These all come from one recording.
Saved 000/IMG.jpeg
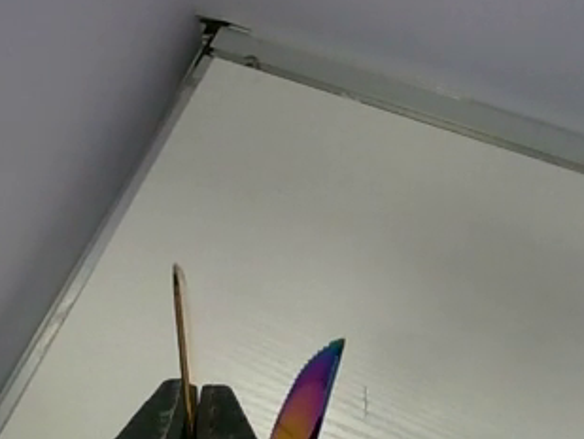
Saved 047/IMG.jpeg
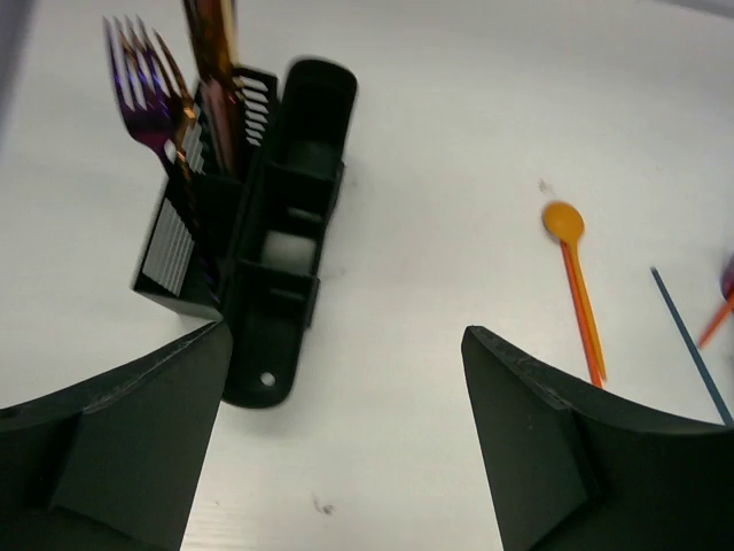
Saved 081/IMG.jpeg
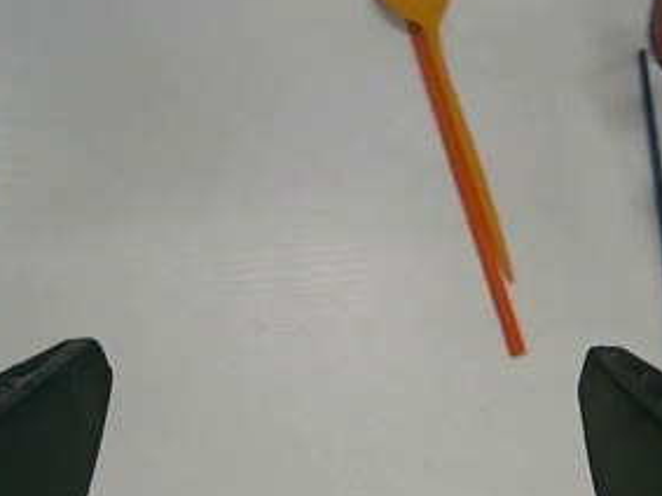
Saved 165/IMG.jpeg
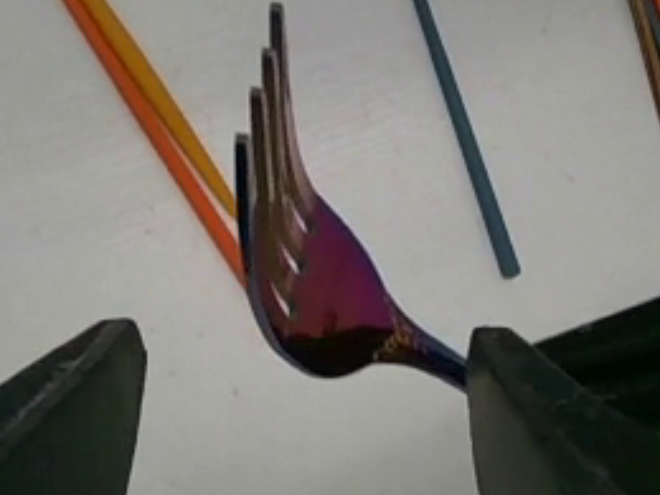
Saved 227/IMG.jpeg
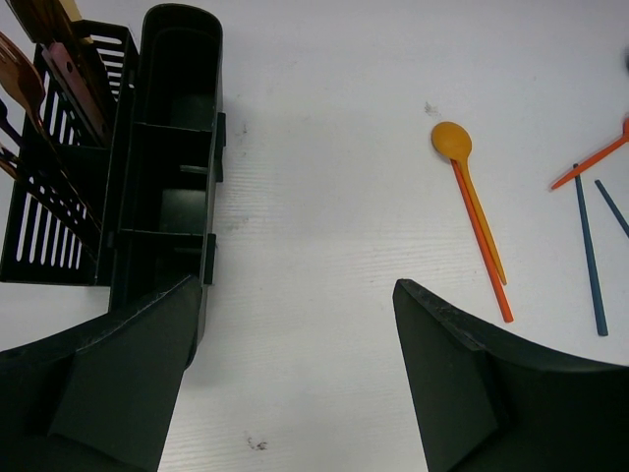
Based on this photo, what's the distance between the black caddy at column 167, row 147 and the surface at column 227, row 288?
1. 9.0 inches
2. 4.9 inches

2

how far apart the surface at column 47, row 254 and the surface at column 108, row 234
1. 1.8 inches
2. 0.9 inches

1

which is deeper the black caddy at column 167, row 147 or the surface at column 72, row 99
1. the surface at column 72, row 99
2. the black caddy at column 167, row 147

2

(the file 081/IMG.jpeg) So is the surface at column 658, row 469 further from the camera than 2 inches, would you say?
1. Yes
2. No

1

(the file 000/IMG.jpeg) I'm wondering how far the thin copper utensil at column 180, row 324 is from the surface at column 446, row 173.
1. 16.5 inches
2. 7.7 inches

2

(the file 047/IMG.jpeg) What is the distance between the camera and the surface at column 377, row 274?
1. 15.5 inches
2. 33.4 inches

1

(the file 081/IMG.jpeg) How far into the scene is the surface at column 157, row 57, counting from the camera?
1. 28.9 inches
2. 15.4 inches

2

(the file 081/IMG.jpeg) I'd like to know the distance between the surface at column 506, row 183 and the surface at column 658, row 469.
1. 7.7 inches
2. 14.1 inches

2

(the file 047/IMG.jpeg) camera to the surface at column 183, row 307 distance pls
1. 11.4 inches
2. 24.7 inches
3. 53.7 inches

1

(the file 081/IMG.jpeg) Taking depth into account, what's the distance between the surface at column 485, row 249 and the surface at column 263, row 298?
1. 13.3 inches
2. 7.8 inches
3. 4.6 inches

3

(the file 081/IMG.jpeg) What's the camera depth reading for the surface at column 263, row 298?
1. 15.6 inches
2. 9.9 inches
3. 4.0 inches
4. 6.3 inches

1

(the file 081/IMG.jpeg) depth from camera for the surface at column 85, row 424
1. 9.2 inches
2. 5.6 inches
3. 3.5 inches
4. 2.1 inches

2

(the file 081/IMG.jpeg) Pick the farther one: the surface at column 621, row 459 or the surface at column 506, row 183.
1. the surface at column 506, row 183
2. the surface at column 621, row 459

1

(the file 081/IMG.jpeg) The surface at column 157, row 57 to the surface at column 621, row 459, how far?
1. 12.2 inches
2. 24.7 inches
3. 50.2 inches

1

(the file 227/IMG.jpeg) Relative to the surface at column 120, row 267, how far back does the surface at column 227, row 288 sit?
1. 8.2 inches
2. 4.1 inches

2

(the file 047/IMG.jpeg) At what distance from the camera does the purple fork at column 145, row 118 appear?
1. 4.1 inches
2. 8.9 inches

2

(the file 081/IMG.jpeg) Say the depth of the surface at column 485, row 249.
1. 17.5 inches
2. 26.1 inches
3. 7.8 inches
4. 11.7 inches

1

